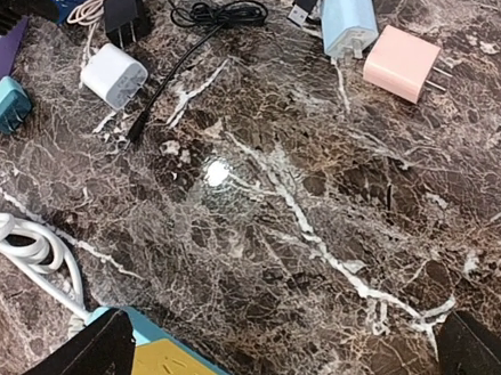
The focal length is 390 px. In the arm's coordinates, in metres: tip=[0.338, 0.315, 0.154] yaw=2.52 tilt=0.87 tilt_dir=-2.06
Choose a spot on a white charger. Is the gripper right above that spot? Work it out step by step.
White charger: pixel (112, 74)
Going straight down, the gripper lands at: (323, 315)
Error right in the picture: about -0.159 m
Error up in the picture: about 0.174 m
Picture right, in the arm's axes = (cos(yaw), sin(yaw)) = (cos(2.52), sin(2.52)) = (-0.813, 0.582)
Picture up, in the arm's axes = (-sin(yaw), cos(yaw)) = (-0.582, -0.813)
Move = error right * picture right + error up * picture up = -0.159 * (-0.813, 0.582) + 0.174 * (-0.582, -0.813) = (0.028, -0.234) m
Target = tip + move = (0.338, 0.315) + (0.028, -0.234) = (0.366, 0.081) m
Distance to move = sqrt(0.028^2 + (-0.234)^2) = 0.236 m
Lined up (within 0.02 m)? 0.236 >= 0.02, so no
